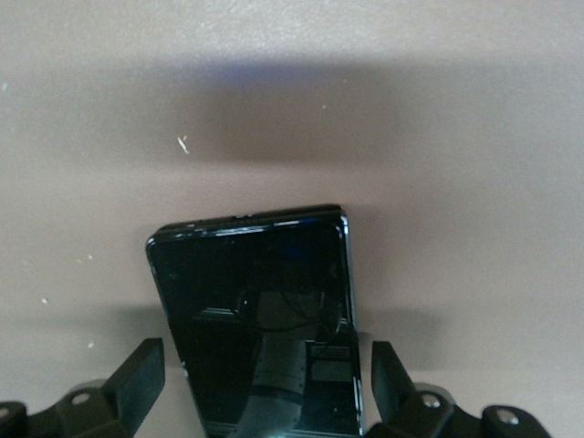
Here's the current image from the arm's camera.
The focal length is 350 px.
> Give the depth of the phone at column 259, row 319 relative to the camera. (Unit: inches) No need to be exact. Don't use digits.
five inches
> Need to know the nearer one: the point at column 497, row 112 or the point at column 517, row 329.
the point at column 497, row 112
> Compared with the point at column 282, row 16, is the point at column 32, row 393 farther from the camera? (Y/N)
Y
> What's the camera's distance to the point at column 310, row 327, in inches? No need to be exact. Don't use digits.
five inches
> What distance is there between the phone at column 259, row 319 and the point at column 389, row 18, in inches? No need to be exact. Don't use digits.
four inches
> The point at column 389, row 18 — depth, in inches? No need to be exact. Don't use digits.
four inches
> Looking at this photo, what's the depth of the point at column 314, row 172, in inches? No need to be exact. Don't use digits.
five inches
